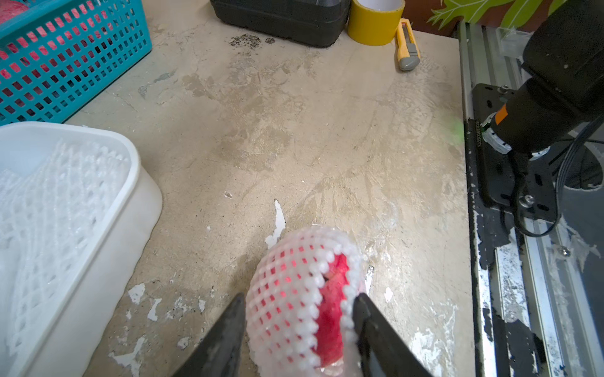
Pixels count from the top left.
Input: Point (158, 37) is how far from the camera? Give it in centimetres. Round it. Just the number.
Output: 39
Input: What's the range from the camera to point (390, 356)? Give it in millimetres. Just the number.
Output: 62
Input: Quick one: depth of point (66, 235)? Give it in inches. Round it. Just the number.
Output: 5
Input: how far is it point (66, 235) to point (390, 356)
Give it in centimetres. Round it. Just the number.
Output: 19
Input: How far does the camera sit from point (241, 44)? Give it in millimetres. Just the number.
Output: 380
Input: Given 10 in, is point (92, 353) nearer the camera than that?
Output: Yes
